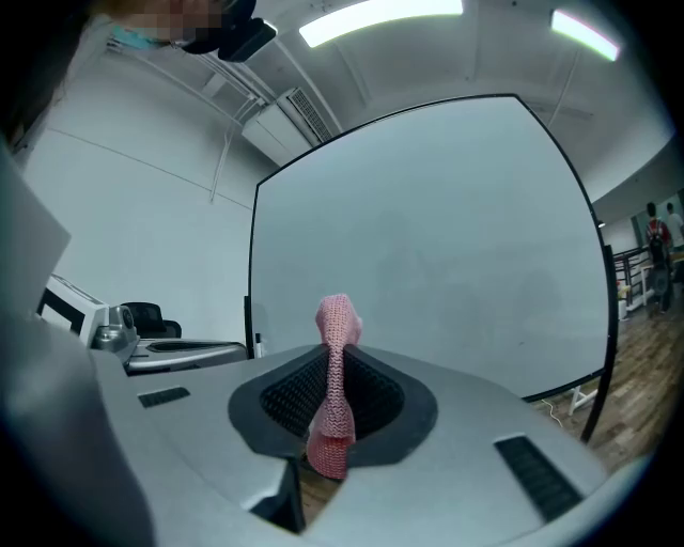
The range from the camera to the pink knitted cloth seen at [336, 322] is 11 cm.
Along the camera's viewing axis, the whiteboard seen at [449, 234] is 33 cm out.
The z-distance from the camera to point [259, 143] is 141 cm.
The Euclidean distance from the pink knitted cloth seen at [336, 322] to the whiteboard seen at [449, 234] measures 36 cm.
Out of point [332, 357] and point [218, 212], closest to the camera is point [332, 357].
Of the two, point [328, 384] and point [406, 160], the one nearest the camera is point [328, 384].
